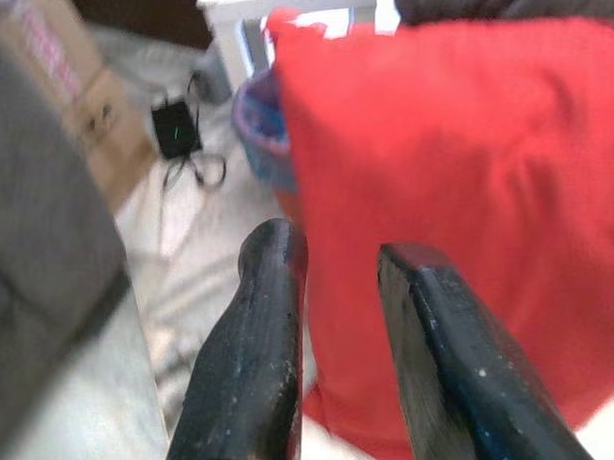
**Question:** What distance is the point at (571, 126) from the camera at (centimetres)?
**Answer:** 23.2

**Question:** How far is the pillow seen at (460, 190) from where the picture was taken (centimetres)?
**Answer:** 26.8

**Question:** From the camera's point of view, how much farther is the point at (48, 256) than the point at (222, 347) (centimetres)?
**Answer:** 50.7

**Question:** What's the distance from my viewpoint to the point at (551, 315) (centimetres)?
**Answer:** 29.8

**Question:** What's the depth to the point at (1, 149) (centimetres)?
**Answer:** 48.4

**Question:** Please determine how far apart the point at (551, 315) and the pillow seen at (460, 190) are. (in centimetres)
**Answer:** 12.5

**Question:** What distance is the point at (90, 125) from the camera at (centimetres)?
**Answer:** 79.9

**Question:** Give me the depth of the point at (44, 124). (in centimetres)
**Answer:** 52.8

